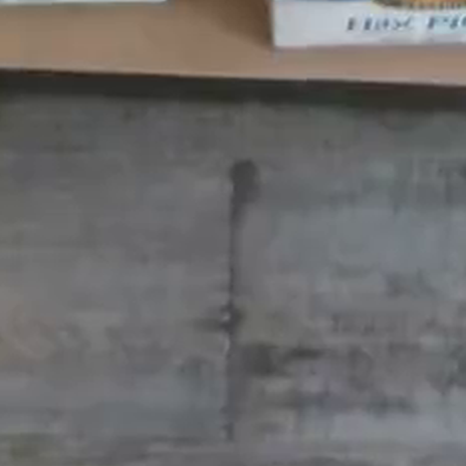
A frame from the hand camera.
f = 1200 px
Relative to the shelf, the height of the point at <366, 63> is 0.0 in.
